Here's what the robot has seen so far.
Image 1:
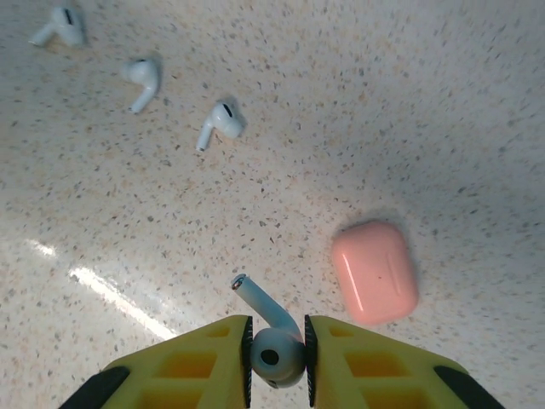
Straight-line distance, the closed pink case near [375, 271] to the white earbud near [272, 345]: 0.122 m.
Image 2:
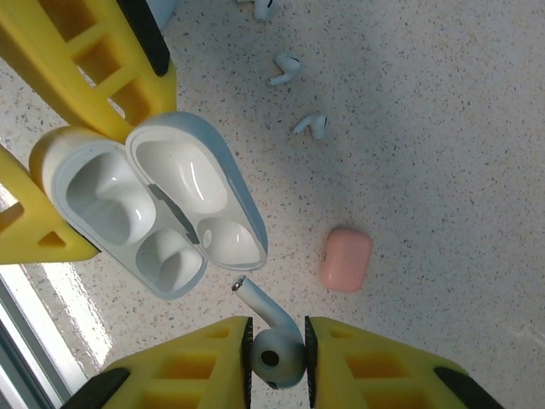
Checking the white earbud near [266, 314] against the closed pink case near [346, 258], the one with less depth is the white earbud.
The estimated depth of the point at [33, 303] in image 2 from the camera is 0.254 m.
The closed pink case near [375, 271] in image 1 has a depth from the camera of 0.191 m.
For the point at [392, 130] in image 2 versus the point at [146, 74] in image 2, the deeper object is the point at [392, 130] in image 2.
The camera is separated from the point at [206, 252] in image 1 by 0.212 m.
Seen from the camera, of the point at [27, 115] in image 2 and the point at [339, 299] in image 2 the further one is the point at [339, 299] in image 2.
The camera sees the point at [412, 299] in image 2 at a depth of 0.361 m.
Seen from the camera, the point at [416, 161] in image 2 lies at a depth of 0.346 m.
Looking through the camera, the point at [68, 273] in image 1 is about 0.211 m away.
